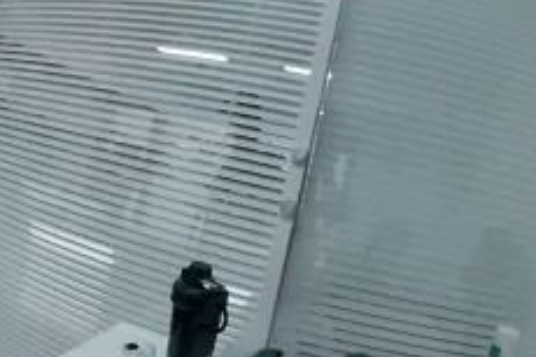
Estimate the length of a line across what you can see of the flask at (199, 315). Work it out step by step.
Actual size ≈ 8.5 cm
Opposite edges: (171, 313), (227, 318)
Size in pixels = √((227 - 171)² + (318 - 313)²) = 56 px
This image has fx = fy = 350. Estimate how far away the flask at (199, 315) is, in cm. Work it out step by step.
Distance from the camera = focal length · actual size / size in pixels = 350 · 8.5 / 56 = 53.1 cm
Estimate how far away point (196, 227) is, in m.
0.726
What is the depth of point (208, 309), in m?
0.494
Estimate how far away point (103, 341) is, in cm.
60.1
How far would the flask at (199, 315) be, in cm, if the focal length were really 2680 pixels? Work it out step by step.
Distance from the camera = focal length · actual size / size in pixels = 2680 · 8.5 / 56 = 406.8 cm
